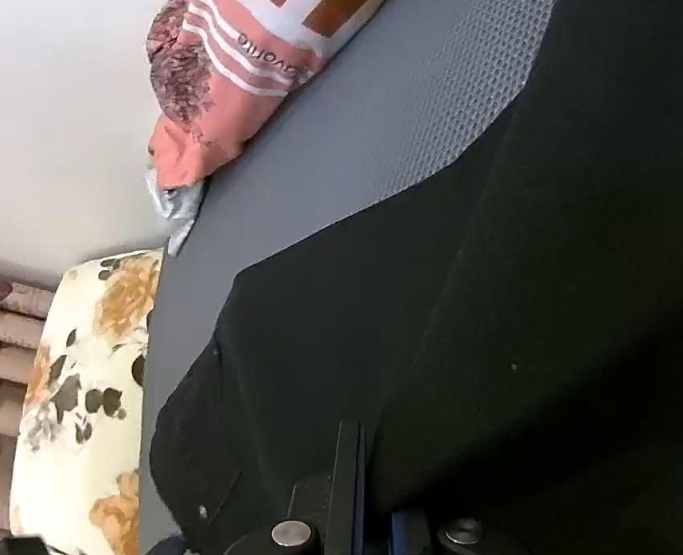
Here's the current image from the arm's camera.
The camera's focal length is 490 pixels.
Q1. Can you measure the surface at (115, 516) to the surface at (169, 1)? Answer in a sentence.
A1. Measured point to point, the surface at (115, 516) and the surface at (169, 1) are 76.4 cm apart.

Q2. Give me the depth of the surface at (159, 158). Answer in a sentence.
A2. The estimated depth of the surface at (159, 158) from the camera is 63.7 cm.

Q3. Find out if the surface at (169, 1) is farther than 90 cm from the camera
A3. No.

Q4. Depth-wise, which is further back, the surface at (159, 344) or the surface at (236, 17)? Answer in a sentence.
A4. Of the surface at (159, 344) and the surface at (236, 17), the one sitting further away is the surface at (159, 344).

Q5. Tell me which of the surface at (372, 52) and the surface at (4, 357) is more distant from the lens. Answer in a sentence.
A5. In terms of distance to the camera, between the surface at (372, 52) and the surface at (4, 357) the larger belongs to the surface at (4, 357).

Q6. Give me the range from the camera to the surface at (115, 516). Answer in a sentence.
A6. The camera depth at the surface at (115, 516) is 66.9 cm.

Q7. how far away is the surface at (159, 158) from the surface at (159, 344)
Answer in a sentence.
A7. From the surface at (159, 344) to the surface at (159, 158) it is 28.1 cm.

